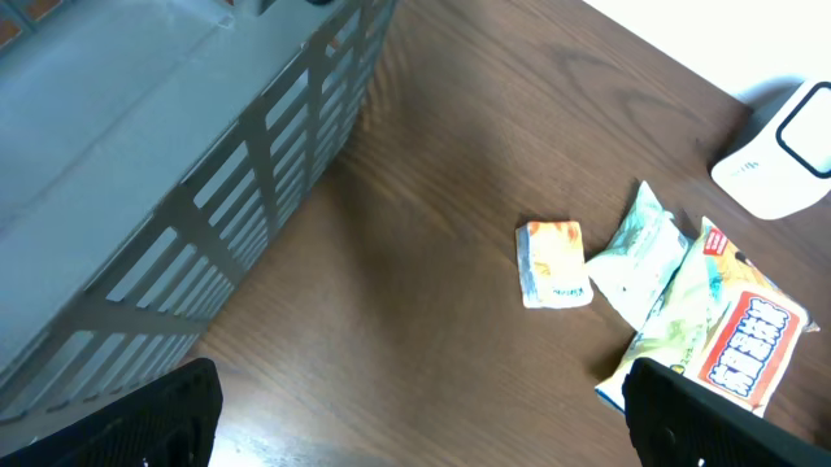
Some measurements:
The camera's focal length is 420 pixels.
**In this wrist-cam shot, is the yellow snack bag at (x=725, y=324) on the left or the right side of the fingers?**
right

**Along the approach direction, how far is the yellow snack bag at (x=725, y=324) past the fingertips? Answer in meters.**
0.214 meters

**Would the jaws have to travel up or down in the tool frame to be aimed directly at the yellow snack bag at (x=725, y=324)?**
down

